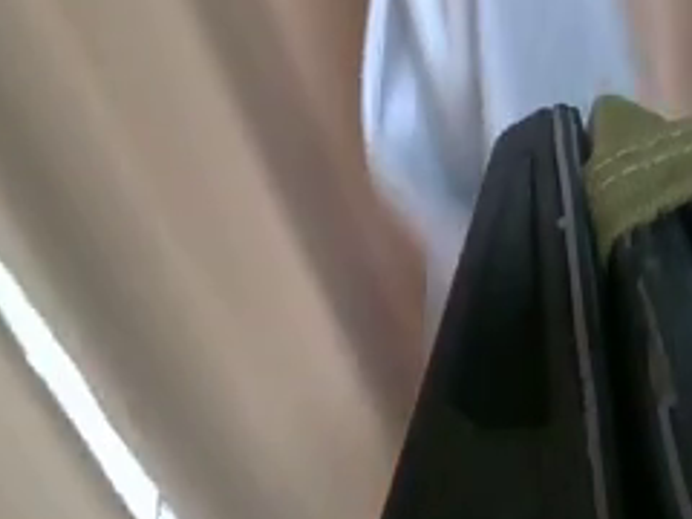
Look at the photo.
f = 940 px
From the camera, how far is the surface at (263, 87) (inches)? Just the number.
25.8

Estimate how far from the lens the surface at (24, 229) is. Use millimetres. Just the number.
640

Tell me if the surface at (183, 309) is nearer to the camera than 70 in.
Yes

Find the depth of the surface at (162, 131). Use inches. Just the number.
25.4

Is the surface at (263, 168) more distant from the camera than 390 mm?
Yes

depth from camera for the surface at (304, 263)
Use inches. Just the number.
29.0

